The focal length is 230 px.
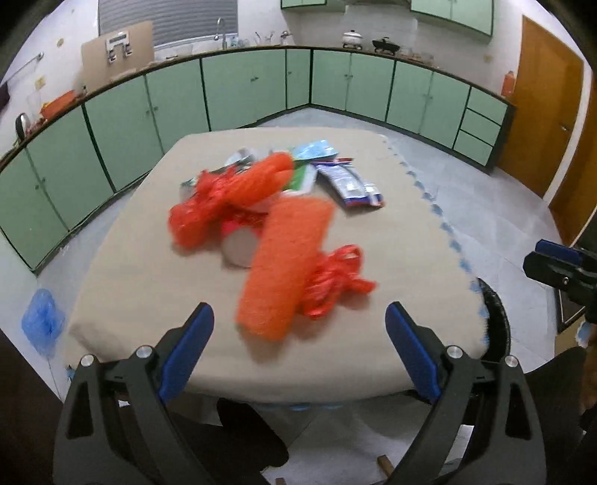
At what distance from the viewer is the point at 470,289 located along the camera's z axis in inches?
9.29

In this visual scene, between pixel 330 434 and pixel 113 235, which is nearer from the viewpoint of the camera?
pixel 113 235

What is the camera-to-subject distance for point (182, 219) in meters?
0.245

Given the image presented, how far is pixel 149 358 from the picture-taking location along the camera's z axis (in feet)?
0.197

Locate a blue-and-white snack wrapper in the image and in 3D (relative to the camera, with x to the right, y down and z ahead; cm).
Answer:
(351, 183), at (7.7, -9.4, 33.7)

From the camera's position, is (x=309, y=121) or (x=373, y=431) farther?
(x=309, y=121)

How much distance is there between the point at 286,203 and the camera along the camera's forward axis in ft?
0.711

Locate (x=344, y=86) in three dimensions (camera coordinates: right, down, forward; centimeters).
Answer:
(46.3, -166.7, 197.9)

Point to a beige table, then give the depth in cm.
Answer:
[149, 284], 23.7 cm

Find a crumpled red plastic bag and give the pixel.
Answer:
(336,280)

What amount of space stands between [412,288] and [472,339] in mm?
101

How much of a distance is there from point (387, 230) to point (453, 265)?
0.107 meters

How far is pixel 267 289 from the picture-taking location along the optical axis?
18.5cm

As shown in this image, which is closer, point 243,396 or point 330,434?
point 243,396

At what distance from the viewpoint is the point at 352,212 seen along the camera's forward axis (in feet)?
1.069

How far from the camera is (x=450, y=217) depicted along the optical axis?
3.701ft

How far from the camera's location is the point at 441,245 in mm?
285

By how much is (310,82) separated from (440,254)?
103.88 inches

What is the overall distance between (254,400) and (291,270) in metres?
0.135

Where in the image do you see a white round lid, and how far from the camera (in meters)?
(241, 248), 0.246 meters

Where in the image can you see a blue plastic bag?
(39,321)

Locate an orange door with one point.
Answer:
(541, 123)

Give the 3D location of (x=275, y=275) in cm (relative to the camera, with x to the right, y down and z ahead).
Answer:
(-2.1, 2.5, 18.6)
